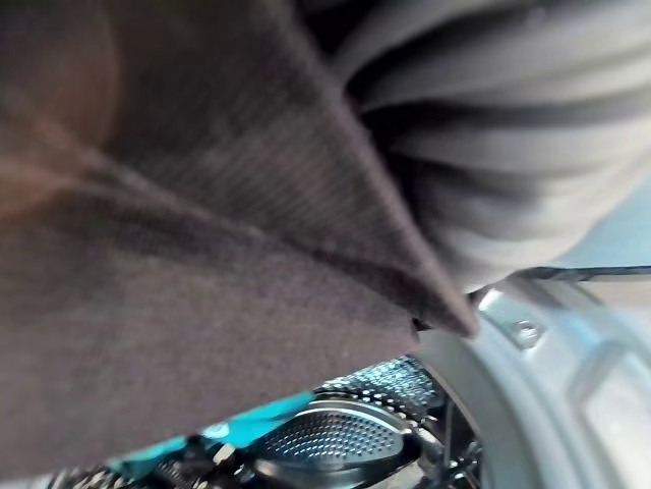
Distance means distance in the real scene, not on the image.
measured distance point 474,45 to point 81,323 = 9.8 cm
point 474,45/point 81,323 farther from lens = point 81,323
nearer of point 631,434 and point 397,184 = point 397,184
